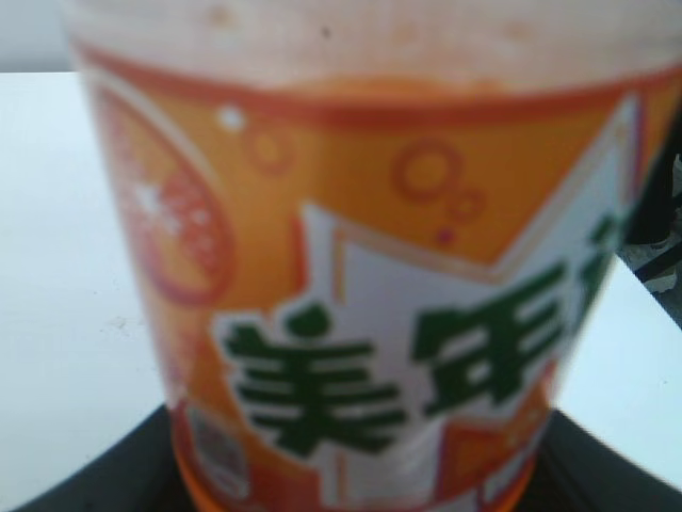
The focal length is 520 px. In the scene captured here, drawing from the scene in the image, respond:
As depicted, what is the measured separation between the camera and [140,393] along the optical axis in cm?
19.6

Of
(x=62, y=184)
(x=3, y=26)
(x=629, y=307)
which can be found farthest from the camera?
(x=3, y=26)

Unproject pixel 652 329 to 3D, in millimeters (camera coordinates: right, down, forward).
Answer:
(135, 39, 230)

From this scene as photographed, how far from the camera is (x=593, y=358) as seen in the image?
0.710ft

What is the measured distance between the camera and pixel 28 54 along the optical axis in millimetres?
401

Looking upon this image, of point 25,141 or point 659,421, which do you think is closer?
point 659,421

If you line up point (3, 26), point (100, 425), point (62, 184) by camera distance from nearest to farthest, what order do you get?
point (100, 425) < point (62, 184) < point (3, 26)

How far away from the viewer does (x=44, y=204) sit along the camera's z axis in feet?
0.929

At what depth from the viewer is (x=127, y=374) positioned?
20.2 centimetres

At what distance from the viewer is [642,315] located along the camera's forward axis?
0.776ft

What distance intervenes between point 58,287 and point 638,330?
0.256 m

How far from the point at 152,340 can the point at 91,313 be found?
33 millimetres

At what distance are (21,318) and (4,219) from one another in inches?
3.02

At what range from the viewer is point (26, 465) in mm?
173

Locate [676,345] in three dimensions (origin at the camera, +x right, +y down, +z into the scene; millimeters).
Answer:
(142, 45, 223)

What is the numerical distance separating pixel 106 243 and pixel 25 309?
0.049 meters

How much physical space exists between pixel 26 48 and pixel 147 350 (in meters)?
0.310

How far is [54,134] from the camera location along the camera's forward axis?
1.114ft

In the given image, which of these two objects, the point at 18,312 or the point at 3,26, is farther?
the point at 3,26

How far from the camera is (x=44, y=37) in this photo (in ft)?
1.291

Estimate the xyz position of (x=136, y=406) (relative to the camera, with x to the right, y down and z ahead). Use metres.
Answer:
(-0.074, 0.061, 0.191)

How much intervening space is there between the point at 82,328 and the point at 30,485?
0.066 metres

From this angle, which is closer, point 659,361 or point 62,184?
point 659,361
